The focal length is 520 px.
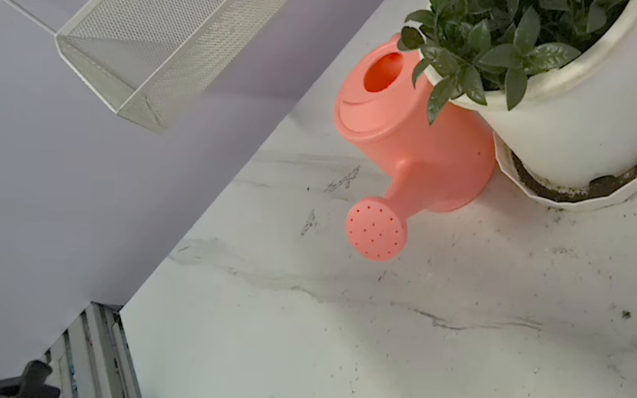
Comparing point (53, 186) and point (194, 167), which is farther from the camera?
point (194, 167)

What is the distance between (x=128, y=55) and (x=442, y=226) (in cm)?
37.7

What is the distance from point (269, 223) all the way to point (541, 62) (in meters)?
0.426

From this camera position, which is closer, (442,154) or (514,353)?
(514,353)

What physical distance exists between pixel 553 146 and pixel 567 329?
0.397 feet

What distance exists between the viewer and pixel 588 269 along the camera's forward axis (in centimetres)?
34.4

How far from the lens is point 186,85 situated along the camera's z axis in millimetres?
553

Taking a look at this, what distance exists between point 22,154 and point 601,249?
1.994 feet

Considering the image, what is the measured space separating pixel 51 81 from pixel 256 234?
257 millimetres

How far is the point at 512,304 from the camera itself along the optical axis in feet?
1.232

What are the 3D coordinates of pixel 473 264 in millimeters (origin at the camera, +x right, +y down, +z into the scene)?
(128, 51, 416)

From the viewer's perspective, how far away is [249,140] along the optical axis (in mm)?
764

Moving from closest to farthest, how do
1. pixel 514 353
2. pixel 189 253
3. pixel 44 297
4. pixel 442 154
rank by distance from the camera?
pixel 514 353 → pixel 442 154 → pixel 189 253 → pixel 44 297

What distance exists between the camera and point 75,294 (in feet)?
2.534

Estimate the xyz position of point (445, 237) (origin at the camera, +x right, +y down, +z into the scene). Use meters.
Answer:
(0.112, 0.032, 0.448)

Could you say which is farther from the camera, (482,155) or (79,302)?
(79,302)

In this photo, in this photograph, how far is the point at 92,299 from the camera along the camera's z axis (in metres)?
0.783

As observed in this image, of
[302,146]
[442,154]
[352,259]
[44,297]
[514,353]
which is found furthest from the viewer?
[44,297]

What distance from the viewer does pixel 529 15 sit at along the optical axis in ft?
0.817

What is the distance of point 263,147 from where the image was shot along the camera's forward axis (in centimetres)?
71.3

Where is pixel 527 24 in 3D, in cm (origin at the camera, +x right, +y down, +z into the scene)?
(10.8, -8.6, 25.0)

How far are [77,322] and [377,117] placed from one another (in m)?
0.558

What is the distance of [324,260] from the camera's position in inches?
21.28
